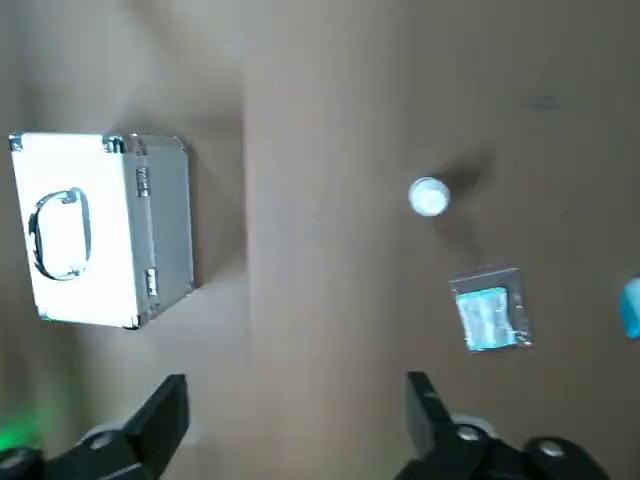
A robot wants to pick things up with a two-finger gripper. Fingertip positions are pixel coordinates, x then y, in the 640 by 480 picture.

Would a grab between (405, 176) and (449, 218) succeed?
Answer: Yes

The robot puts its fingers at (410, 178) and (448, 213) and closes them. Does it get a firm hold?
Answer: Yes

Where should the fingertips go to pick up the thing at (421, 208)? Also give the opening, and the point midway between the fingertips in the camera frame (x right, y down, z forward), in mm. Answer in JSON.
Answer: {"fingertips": [[407, 209], [452, 180]], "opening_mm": 64, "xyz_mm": [134, -58, 481]}

